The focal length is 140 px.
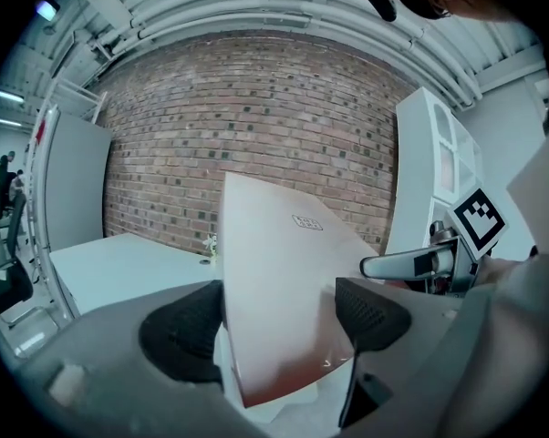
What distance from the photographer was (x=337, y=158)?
692 millimetres

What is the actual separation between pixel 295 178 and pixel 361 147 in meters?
0.46

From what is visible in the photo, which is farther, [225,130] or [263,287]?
[225,130]

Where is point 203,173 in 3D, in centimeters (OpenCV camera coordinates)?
(-39.5, -25.3, 70.1)

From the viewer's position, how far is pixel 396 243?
63.8cm

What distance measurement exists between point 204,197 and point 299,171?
539 mm

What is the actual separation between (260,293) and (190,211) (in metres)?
0.81

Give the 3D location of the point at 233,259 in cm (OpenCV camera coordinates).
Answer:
(-2.8, 2.8, 9.0)

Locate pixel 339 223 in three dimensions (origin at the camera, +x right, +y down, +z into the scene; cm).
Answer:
(8.3, 0.6, 16.5)

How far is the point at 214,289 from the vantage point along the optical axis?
72mm

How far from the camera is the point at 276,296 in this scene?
8.2cm

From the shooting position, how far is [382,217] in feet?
2.41

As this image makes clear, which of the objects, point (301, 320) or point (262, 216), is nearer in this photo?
point (301, 320)

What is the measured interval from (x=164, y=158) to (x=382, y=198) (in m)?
1.38

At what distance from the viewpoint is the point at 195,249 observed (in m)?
0.76

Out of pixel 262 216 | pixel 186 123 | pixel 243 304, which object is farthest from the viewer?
pixel 186 123

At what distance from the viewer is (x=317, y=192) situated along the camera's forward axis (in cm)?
71.5

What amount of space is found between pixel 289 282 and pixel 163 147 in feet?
3.43

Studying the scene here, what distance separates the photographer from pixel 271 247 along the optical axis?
10.8cm

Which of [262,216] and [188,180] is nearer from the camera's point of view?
[262,216]

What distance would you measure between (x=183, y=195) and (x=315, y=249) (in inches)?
32.98

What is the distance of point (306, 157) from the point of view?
691 millimetres

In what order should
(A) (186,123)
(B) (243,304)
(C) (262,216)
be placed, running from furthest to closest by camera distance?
(A) (186,123) → (C) (262,216) → (B) (243,304)
